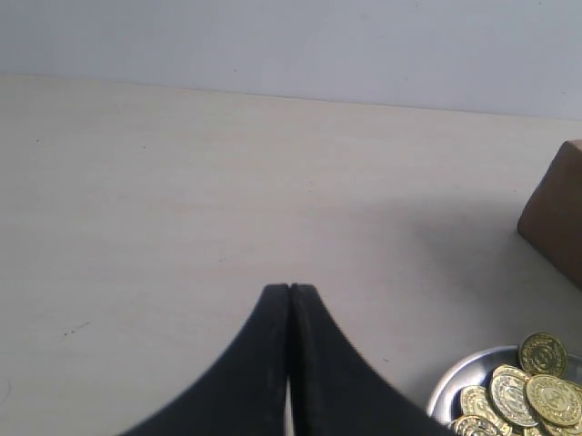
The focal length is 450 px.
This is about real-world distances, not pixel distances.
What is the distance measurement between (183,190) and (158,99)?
225mm

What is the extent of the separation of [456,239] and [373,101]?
1.038 ft

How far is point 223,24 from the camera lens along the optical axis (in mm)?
609

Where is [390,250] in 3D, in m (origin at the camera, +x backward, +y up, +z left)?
(-0.412, -0.048, -0.093)

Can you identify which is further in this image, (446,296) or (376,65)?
(376,65)

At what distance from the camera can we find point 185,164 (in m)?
0.494

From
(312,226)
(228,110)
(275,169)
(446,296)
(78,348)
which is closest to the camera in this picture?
(78,348)

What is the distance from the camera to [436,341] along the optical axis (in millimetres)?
332

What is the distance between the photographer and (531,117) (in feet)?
2.323

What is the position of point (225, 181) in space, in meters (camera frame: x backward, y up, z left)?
(-0.476, 0.018, 0.068)

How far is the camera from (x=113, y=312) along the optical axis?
32.5 cm

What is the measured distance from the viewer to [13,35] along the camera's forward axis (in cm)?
60.7

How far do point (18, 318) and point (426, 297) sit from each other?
305mm

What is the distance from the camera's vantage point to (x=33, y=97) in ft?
1.929

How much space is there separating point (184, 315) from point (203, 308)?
0.049 feet

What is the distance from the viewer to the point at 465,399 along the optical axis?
286mm

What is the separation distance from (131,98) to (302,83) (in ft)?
0.795

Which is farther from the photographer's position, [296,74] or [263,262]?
[296,74]

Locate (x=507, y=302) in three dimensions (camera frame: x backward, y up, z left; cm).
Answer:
(-37.3, -8.7, -18.0)

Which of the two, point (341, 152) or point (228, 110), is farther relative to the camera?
point (228, 110)

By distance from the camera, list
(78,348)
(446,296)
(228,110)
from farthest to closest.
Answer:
(228,110), (446,296), (78,348)

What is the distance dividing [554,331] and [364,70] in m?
0.430

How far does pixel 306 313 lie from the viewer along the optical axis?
9.8 cm
